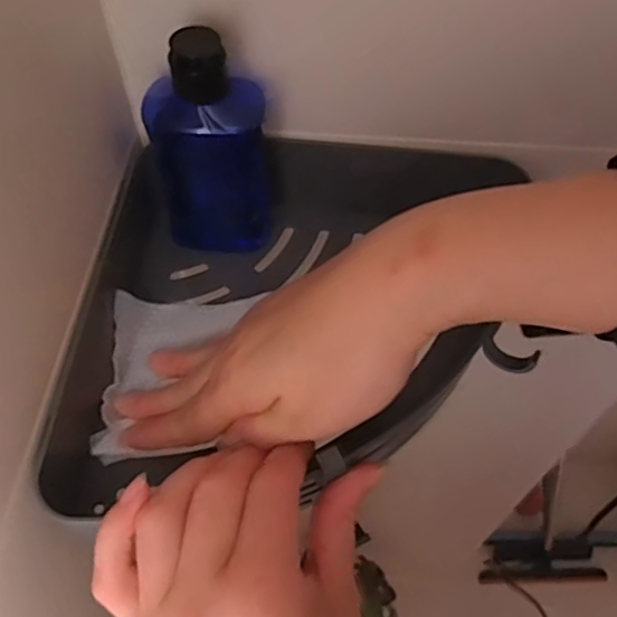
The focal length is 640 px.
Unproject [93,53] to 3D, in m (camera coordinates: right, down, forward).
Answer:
(-0.113, -0.134, 0.335)

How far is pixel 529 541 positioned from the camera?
1362 millimetres

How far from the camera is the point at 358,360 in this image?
23.2 cm

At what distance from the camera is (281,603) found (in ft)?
0.709

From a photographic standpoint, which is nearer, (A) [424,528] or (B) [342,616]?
(B) [342,616]

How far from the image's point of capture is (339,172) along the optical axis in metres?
0.402

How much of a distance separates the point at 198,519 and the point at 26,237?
0.547ft

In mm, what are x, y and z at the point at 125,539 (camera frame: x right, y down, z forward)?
(-68, 86, 237)

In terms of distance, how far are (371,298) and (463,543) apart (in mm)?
1274

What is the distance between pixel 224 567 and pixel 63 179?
0.700 ft

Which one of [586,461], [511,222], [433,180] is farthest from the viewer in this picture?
[586,461]

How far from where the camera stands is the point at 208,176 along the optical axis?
0.373 meters

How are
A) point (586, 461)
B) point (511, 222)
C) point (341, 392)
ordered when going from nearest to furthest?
point (511, 222), point (341, 392), point (586, 461)

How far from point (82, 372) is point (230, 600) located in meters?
0.145

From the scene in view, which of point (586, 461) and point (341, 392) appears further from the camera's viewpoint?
point (586, 461)

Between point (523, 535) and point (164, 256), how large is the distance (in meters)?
1.237

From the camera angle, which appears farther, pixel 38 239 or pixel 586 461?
pixel 586 461

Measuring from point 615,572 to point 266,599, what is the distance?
152.3 centimetres

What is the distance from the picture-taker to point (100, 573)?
0.233 m

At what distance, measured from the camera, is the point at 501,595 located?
133.0 cm

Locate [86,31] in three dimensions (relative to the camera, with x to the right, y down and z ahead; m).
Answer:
(-0.115, -0.144, 0.332)

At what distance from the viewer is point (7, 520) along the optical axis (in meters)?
0.242

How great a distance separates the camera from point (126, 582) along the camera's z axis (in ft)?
0.770
